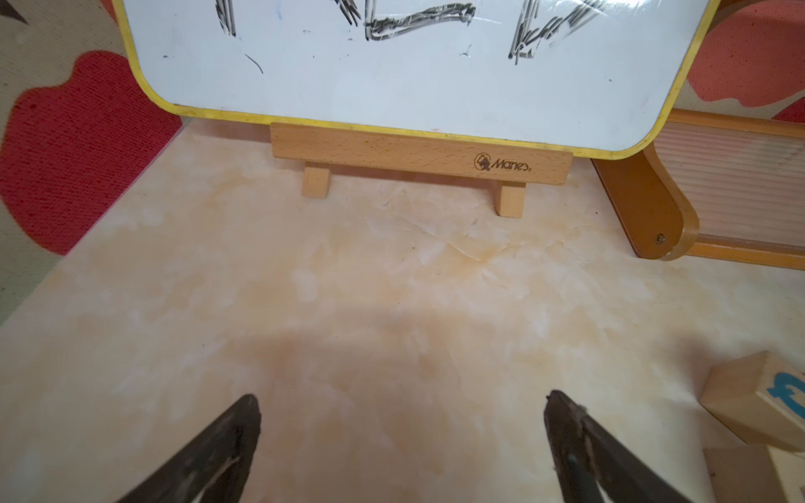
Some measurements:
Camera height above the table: 16 cm.
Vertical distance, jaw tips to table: 6 cm.
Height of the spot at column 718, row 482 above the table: 0 cm.
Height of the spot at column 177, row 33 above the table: 9 cm.
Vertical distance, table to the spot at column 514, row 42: 10 cm.
